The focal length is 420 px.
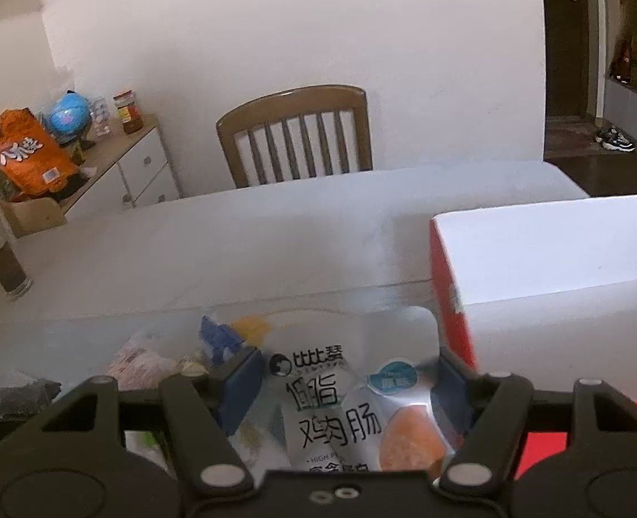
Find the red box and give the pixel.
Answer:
(455, 317)

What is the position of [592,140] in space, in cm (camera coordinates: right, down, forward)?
(183.8, -80.7, 229.8)

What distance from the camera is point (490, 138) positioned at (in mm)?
1265

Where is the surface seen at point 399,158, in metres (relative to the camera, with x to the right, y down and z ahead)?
(0.263, -0.332, 1.329)

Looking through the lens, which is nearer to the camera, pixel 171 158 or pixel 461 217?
pixel 461 217

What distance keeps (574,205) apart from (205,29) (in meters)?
1.17

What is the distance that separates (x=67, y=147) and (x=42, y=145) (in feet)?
1.11

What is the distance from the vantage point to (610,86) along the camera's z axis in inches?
86.84

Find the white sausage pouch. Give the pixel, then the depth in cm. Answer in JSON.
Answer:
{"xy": [357, 407], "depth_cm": 12.0}

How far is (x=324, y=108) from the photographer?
3.893 ft

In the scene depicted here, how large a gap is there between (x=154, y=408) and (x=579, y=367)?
13.74 inches

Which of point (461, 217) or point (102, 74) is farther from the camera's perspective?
point (102, 74)

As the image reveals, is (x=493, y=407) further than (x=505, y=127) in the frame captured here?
No

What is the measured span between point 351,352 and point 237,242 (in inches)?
18.99

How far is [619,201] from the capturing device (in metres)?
0.32

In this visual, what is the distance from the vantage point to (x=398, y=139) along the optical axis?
1290 mm

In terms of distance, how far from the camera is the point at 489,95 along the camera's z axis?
1179mm

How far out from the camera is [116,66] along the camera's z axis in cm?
116.5

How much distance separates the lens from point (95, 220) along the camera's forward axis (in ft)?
2.51
